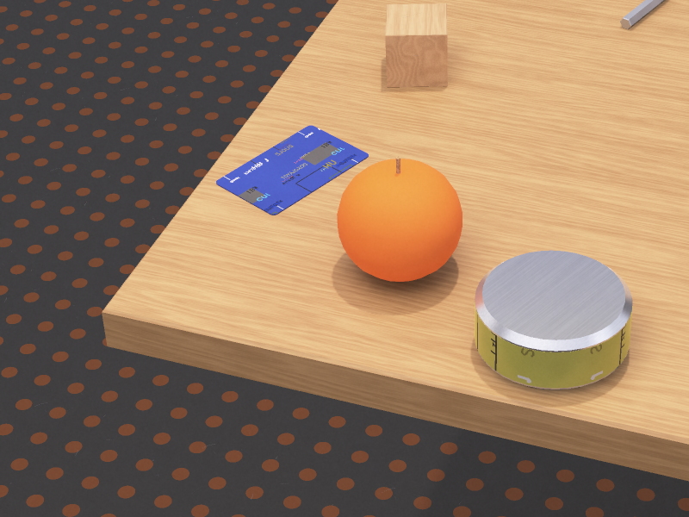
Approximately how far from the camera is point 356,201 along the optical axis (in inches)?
39.50

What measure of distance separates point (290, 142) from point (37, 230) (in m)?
1.587

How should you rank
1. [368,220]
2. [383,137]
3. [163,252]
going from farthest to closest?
[383,137]
[163,252]
[368,220]

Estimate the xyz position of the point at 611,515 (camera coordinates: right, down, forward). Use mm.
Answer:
(324, 312, 2171)

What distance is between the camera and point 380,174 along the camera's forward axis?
1.008 meters

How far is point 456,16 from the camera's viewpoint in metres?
1.271

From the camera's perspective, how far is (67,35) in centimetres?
313.2

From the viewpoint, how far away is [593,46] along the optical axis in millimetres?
1232

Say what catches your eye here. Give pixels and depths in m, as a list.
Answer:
- card [292, 170]: 1.127 m
- can [553, 320]: 0.948 m

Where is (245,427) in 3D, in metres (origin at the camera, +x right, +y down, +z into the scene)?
(-0.128, 0.220, 2.321)

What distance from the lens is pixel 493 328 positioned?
0.949 metres

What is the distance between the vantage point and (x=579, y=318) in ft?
3.111

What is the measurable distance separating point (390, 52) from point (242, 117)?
1.732 meters

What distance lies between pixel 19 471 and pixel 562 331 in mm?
1453

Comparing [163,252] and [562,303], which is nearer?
[562,303]

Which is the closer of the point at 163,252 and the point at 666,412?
the point at 666,412

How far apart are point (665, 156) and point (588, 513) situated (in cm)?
112.0

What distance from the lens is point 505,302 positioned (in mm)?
961
